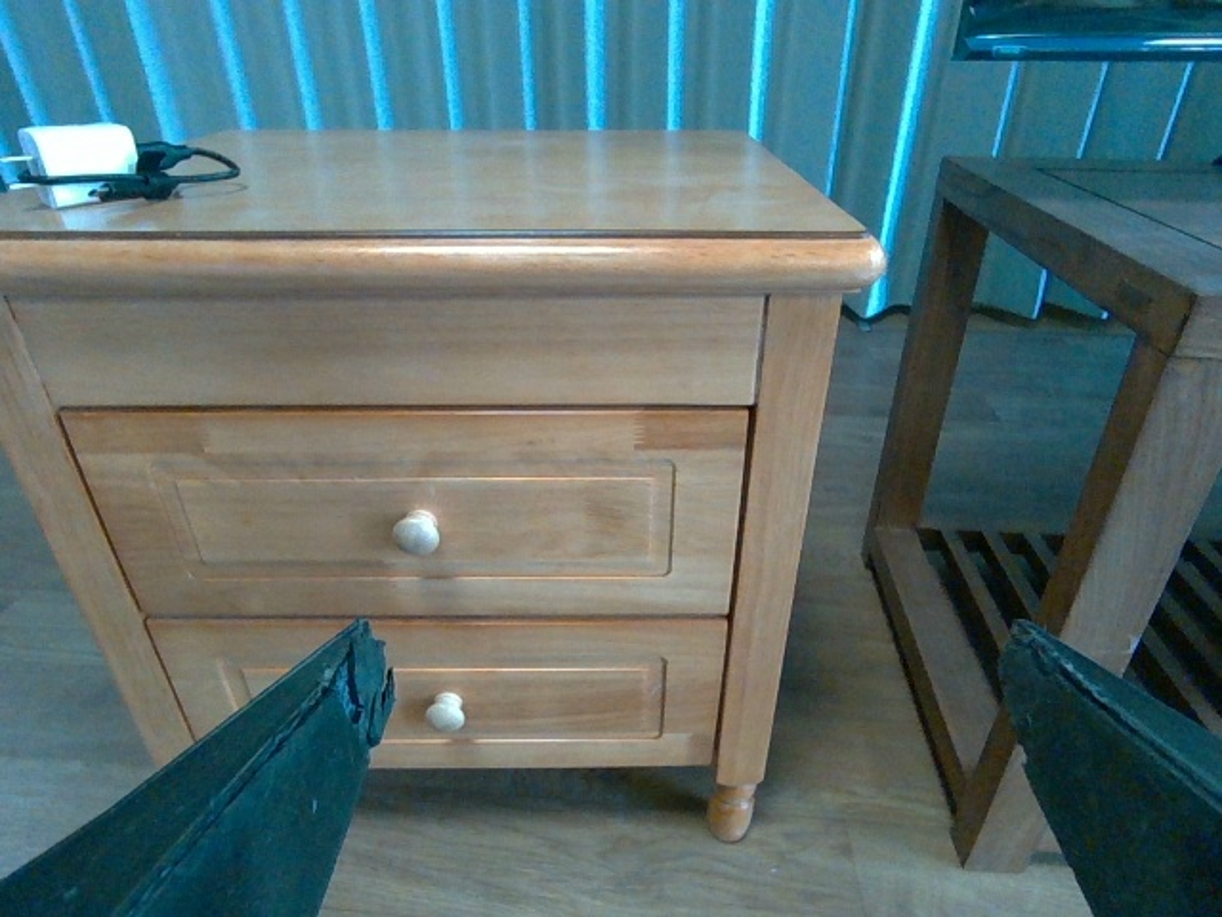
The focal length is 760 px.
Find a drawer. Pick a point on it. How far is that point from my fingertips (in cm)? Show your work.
Where the fingertips would meet: at (671, 638), depth ≈ 10.0 cm
Drawer: at (252, 514), depth ≈ 43.2 cm
Ahead = object depth − fingertip depth = 43.2 − 10.0 = 33.2 cm
Right of the fingertips ≈ -21.3 cm
Down from the fingertips ≈ 0.5 cm
Distance = √(ahead² + right² + down²) = √(33.2² + (-21.3)² + 0.5²) = 39.4 cm
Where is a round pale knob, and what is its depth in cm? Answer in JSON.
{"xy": [417, 533], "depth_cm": 42.2}
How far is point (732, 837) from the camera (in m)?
0.61
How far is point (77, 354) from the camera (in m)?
0.37
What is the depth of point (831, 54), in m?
1.45
